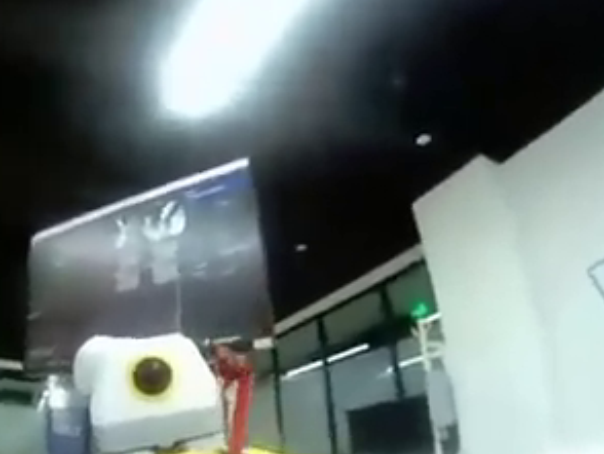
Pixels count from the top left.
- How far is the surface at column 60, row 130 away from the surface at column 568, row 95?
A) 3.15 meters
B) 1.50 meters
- A
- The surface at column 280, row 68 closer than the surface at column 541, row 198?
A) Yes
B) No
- A
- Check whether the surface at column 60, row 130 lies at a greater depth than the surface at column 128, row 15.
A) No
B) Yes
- B
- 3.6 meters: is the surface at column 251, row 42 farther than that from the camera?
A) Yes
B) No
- B
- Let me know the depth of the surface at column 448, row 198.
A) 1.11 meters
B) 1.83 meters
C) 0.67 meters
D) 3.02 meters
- D
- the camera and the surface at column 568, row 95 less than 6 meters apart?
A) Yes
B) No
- A
